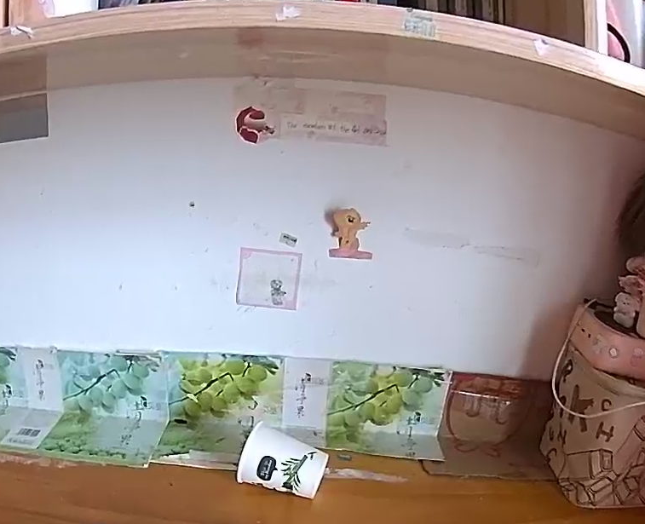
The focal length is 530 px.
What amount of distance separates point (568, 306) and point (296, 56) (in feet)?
1.516

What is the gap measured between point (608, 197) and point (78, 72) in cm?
60.7

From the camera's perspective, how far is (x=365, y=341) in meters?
0.635

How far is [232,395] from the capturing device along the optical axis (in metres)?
0.645

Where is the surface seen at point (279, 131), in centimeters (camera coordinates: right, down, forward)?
(-4.2, -14.6, 57.3)

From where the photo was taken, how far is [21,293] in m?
0.601

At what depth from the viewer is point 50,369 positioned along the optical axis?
62.7 cm

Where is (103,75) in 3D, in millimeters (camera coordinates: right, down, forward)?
(-198, -191, 457)

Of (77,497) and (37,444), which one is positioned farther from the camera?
(37,444)

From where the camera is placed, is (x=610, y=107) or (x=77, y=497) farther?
(x=77, y=497)

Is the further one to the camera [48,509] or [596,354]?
[596,354]

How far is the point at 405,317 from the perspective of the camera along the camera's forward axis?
0.629 m

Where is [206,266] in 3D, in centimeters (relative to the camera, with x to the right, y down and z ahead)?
(-13.5, 0.4, 60.6)

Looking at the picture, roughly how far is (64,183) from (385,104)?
382 millimetres

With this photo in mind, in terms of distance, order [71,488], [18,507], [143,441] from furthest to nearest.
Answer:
[143,441]
[71,488]
[18,507]

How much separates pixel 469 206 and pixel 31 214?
0.525 m

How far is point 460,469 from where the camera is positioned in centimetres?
60.2

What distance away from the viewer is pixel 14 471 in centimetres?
49.8

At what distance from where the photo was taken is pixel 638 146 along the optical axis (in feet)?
1.911

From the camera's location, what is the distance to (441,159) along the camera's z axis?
586 millimetres

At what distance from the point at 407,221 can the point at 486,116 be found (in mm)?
159

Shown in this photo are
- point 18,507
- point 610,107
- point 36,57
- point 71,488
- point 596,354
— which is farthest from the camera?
point 596,354

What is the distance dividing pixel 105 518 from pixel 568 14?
0.597m
